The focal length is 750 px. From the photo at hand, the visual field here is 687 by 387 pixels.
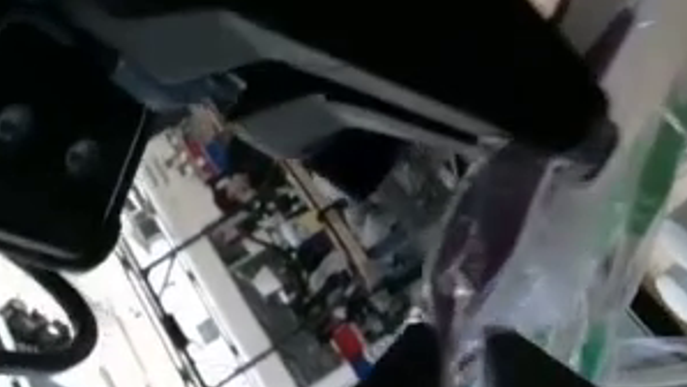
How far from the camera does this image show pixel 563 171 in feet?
0.37

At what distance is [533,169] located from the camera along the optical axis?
111 mm

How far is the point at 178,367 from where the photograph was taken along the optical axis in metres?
3.94

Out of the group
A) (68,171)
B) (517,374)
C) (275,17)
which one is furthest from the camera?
(68,171)

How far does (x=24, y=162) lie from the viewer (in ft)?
0.50

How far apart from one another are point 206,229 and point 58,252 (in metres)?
3.92

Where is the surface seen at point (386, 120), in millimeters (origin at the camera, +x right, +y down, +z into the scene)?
(8, -13, 138)

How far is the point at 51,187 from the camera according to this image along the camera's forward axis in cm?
15.8

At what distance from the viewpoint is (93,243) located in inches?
6.59

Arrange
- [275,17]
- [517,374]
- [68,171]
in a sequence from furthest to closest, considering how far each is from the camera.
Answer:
[68,171]
[275,17]
[517,374]

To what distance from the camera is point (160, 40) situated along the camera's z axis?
0.12 metres

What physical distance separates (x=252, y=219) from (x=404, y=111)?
3849mm

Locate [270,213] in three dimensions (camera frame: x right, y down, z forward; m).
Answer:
(-0.367, 0.105, 3.921)

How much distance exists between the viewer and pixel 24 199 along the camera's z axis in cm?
15.3

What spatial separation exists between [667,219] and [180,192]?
3.99 metres

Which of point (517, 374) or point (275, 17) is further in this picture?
point (275, 17)

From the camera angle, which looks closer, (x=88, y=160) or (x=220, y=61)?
(x=220, y=61)

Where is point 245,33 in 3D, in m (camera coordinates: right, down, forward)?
(-0.015, -0.024, 0.117)

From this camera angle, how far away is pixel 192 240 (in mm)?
4032

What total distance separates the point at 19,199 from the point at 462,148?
89 mm

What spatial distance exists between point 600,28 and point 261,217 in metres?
3.85

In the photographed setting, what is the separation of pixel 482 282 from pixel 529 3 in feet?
0.14
